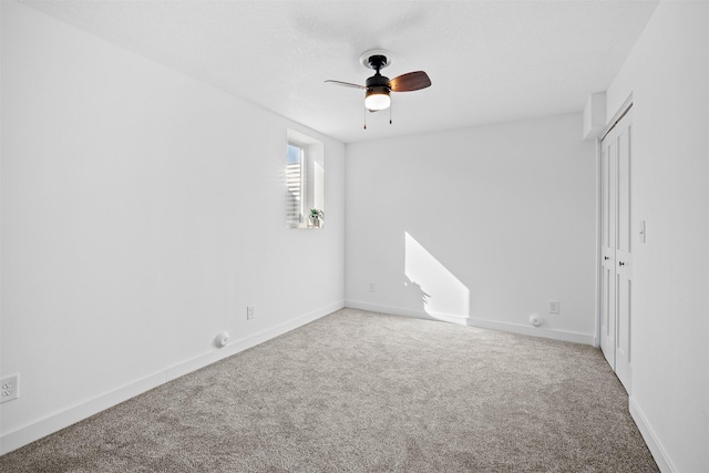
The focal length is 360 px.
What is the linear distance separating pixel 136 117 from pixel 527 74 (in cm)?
280

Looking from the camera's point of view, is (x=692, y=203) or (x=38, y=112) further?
(x=38, y=112)

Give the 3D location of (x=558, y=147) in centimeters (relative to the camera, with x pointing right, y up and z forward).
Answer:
(203, 88, 358)

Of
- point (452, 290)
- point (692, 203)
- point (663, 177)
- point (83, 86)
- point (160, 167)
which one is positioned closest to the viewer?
point (692, 203)

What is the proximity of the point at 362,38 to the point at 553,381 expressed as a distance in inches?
106

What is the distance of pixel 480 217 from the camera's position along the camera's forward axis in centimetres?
401

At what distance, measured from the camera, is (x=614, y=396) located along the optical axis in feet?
7.95

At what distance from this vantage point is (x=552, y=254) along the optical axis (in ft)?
12.0

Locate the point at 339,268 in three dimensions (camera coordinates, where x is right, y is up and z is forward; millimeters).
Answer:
(-200, -430, 4824)

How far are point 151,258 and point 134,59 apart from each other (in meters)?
1.34

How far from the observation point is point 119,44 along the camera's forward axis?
2.30 metres

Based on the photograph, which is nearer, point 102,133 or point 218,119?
point 102,133

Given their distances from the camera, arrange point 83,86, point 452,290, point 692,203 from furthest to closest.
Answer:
point 452,290, point 83,86, point 692,203

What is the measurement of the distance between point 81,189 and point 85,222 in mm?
191

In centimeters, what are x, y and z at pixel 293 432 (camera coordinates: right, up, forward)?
(-34, -109, 200)

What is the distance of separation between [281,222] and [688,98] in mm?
3149

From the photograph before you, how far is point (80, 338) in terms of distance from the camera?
7.02 ft

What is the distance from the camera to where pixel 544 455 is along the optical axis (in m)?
1.79

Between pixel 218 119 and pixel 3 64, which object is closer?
pixel 3 64

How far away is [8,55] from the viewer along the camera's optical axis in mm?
1812

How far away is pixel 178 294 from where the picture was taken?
273 centimetres

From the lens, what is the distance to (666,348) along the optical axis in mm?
1686

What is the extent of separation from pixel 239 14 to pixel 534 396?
2957mm
